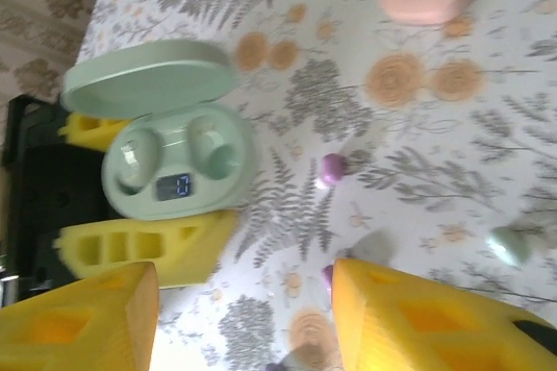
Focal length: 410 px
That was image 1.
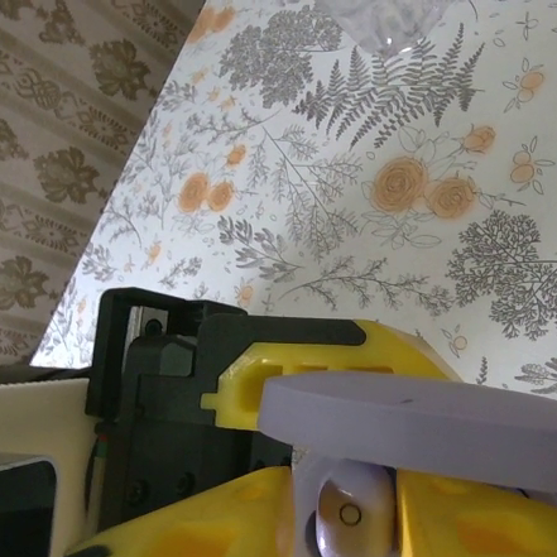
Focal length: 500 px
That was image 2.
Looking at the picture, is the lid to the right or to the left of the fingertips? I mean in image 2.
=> right
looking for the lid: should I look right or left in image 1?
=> left
